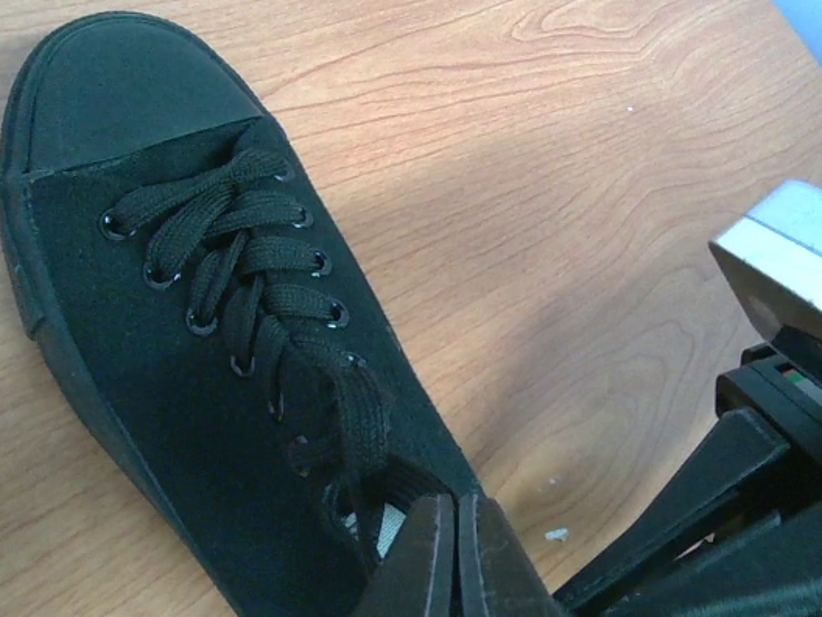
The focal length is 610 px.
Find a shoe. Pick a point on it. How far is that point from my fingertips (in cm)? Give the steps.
Where the fingertips would meet: at (458, 537), depth ≈ 9.5 cm
Shoe: at (201, 310), depth ≈ 15.3 cm
Forward = object depth - fingertip depth = 15.3 - 9.5 = 5.8 cm
Right of the fingertips ≈ -6.4 cm
Down from the fingertips ≈ -3.6 cm
Straight-line distance = √(forward² + right² + down²) = √(5.8² + (-6.4)² + (-3.6)²) = 9.4 cm
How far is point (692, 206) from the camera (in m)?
0.346
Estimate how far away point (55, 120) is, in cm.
16.0
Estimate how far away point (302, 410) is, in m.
0.140
